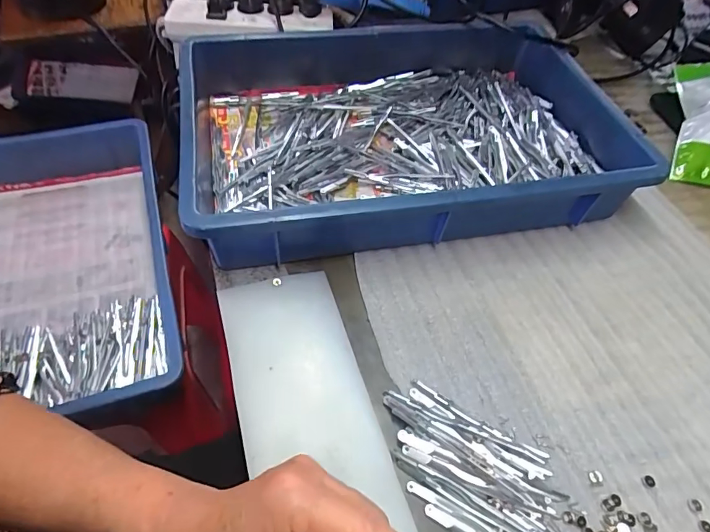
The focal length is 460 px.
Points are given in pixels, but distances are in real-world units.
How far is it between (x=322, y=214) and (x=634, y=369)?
288mm

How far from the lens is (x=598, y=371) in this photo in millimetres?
375

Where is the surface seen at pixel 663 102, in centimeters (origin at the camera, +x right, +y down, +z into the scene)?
(41.3, -21.8, 61.1)

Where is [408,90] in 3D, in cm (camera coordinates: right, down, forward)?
(6.6, -21.7, 56.3)

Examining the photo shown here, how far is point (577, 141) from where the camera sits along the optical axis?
508 millimetres

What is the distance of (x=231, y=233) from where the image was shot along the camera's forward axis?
1.170 ft

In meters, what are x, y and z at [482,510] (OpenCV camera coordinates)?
(0.083, 0.160, 0.298)

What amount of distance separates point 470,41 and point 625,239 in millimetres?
301

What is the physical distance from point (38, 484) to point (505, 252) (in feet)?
1.31

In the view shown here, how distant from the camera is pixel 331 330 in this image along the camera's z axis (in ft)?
1.23

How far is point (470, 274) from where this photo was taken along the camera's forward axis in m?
0.43

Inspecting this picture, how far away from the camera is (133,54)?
3.014 ft

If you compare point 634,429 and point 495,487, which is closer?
point 495,487

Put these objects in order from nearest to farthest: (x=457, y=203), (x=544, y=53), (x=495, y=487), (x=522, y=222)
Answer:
(x=495, y=487) < (x=457, y=203) < (x=522, y=222) < (x=544, y=53)

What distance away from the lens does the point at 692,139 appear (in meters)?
0.54

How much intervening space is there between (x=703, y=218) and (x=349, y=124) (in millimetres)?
404

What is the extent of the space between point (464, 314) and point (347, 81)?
35.8 cm

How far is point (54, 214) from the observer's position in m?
0.68

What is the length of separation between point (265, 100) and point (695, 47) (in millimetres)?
601

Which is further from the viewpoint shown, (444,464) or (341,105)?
(341,105)

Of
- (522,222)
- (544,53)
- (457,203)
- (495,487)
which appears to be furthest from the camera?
(544,53)

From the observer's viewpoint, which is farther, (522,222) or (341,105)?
(341,105)

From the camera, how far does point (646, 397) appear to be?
0.36 m
